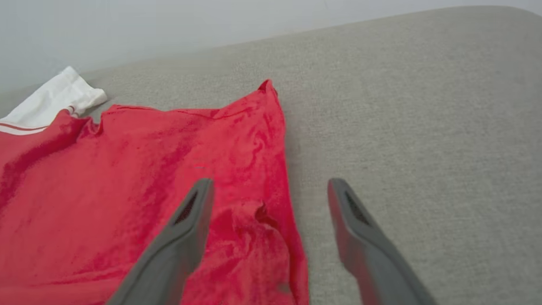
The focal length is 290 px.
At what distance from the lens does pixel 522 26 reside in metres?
0.321

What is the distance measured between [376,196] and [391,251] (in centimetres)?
12.4

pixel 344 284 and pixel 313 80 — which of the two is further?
pixel 313 80

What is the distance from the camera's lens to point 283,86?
295 mm

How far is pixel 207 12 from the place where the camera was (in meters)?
0.532

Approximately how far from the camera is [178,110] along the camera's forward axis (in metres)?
0.275

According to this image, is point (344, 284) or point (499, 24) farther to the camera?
point (499, 24)

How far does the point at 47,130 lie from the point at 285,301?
0.951ft

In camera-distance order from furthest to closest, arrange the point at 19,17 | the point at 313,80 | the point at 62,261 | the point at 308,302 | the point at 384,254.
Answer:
1. the point at 19,17
2. the point at 313,80
3. the point at 62,261
4. the point at 308,302
5. the point at 384,254

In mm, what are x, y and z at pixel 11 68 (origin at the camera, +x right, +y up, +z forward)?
(-553, 181, 598)

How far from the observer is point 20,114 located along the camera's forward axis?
0.338 meters

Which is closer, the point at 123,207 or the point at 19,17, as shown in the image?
the point at 123,207

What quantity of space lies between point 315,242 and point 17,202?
0.256m

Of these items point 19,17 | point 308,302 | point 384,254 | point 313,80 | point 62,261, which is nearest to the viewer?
point 384,254

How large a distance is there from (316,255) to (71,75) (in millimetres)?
388

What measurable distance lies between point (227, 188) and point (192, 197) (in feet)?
0.368

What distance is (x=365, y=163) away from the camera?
20.9 cm

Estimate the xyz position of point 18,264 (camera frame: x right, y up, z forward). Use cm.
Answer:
(-18.5, -8.2, 19.8)

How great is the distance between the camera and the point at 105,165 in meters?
0.252

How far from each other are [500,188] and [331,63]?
196mm

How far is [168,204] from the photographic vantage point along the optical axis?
0.683 ft

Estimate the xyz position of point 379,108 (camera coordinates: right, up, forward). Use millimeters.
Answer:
(93, 38, 249)

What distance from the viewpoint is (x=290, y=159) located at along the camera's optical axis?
0.222 m
